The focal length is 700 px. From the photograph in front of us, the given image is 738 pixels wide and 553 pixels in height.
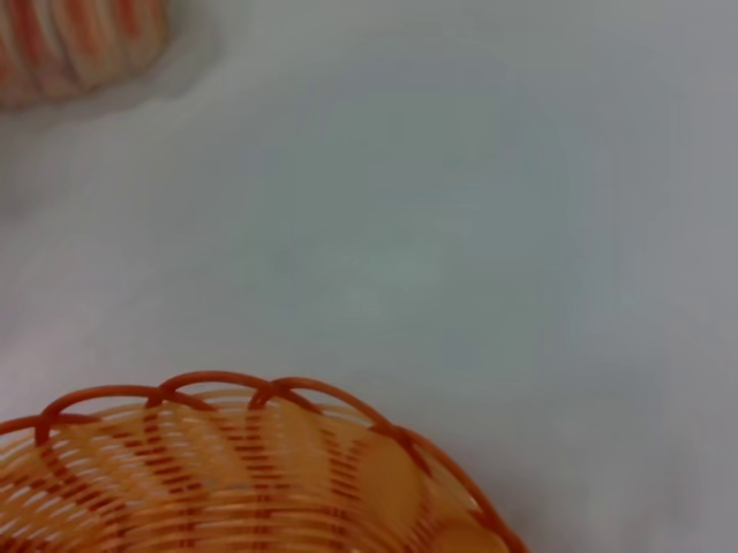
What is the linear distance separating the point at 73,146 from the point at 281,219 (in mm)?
92

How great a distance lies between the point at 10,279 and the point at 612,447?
0.217 metres

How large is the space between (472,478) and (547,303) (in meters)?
0.063

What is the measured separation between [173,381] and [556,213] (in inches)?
5.68

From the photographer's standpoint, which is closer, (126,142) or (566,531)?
(566,531)

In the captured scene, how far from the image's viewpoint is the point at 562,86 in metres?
0.266

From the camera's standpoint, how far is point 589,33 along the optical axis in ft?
0.901

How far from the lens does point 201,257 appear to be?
0.833 feet

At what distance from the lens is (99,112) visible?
0.929 feet

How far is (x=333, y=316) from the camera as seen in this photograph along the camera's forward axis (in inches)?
9.45

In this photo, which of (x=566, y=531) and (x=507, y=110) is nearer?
(x=566, y=531)

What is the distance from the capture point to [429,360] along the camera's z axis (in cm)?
23.1

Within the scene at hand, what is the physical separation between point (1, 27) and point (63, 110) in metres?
0.038

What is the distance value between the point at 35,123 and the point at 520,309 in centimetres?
20.6

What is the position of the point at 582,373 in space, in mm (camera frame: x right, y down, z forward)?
(66, 31, 224)

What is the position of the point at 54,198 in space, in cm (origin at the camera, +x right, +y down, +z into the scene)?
(-12.3, -3.0, 27.0)

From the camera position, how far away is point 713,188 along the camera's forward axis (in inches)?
9.61

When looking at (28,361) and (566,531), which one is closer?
(566,531)

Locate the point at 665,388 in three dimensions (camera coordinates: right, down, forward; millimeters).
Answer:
(90, 35, 220)

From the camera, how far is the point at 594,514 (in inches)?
8.19

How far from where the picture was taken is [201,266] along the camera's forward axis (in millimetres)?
252
